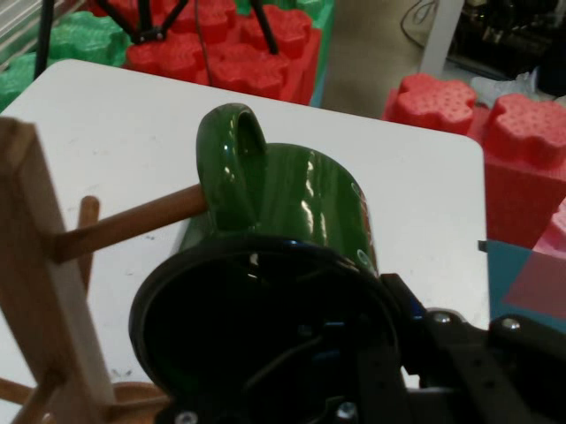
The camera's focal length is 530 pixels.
Q: From where this photo was taken, how far away is the spot at pixel (474, 170)? A rough figure will do.
A: The depth is 65 cm.
Q: The spot at pixel (147, 174) or the spot at pixel (351, 74): which one is nearer the camera?
A: The nearer one is the spot at pixel (147, 174).
Q: the depth at the spot at pixel (158, 33)? A rough figure will do.
A: Roughly 91 cm from the viewpoint.
Q: Need the farther of the spot at pixel (472, 196) and the spot at pixel (75, 295) from the camera.
A: It's the spot at pixel (472, 196).
Q: what is distance of the spot at pixel (522, 268) to the camera
A rough figure will do.
A: I'd estimate 92 cm.
